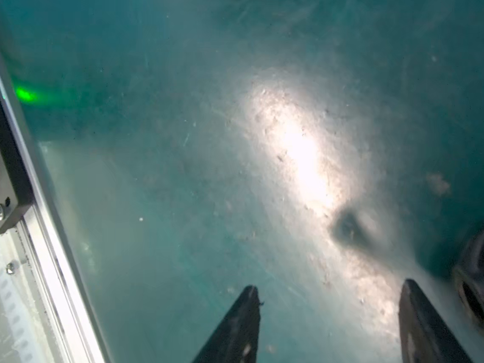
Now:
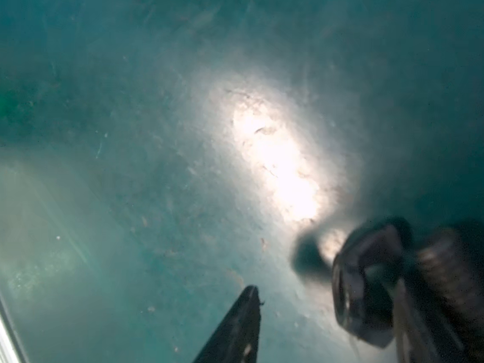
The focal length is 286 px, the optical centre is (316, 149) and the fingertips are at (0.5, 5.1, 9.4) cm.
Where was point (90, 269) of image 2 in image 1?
[170, 250]
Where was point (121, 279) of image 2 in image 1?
[201, 260]
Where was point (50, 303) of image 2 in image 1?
[128, 280]
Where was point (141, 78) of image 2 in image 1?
[233, 71]
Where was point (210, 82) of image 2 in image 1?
[303, 74]
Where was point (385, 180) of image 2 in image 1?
out of view
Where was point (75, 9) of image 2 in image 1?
[170, 8]
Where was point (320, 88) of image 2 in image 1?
[420, 80]
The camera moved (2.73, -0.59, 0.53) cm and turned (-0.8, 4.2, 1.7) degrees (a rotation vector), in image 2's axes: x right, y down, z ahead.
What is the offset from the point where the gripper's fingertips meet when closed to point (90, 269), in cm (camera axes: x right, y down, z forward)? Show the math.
Match in image 1: (170, 250)
Lens distortion: small
Corrected for the turn = (170, 250) rotated by (0.8, -4.2, -1.7) degrees = (147, 254)
Parallax in x = 147 - 90 = 57 px
Pixels from centre = 147 - 316 = -169 px
Depth = (focal length * move right - pixels from centre * move ahead) / parallax = (286 * 2.73 - (-169) * 0.53) / 57 = (780.78 - (-89.57)) / 57 = 870.35 / 57 = 15.3 cm
Right of the camera: about -12.2 cm
Down from the camera: about 6.0 cm
Offset = (right, down, depth) - fingertips = (-12.2, 6.0, 15.3) - (0.5, 5.1, 9.4) = (-12.7, 0.9, 5.9) cm
Between the fingers? no
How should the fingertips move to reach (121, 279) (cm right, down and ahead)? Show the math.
Match in image 1: (201, 260)
Lens distortion: small
Corrected for the turn = (201, 260) rotated by (0.8, -4.2, -1.7) degrees = (180, 263)
Parallax in x = 180 - 121 = 59 px
Pixels from centre = 180 - 316 = -136 px
Depth = (focal length * move right - pixels from centre * move ahead) / parallax = (286 * 2.73 - (-136) * 0.53) / 59 = (780.78 - (-72.08)) / 59 = 852.86 / 59 = 14.5 cm
Right of the camera: about -9.9 cm
Down from the camera: about 6.2 cm
Offset = (right, down, depth) - fingertips = (-9.9, 6.2, 14.5) - (0.5, 5.1, 9.4) = (-10.4, 1.1, 5.1) cm
Between the fingers? no
